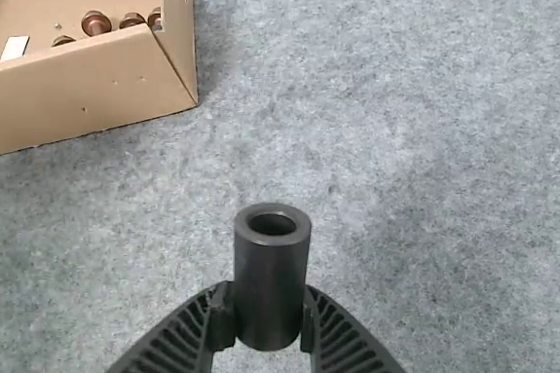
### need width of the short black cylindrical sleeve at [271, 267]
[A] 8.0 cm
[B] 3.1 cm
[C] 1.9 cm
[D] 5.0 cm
[C] 1.9 cm

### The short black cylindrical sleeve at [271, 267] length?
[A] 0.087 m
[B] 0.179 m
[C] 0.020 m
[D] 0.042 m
[D] 0.042 m

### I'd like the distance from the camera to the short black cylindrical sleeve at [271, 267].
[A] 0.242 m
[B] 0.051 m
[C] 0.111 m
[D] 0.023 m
[C] 0.111 m

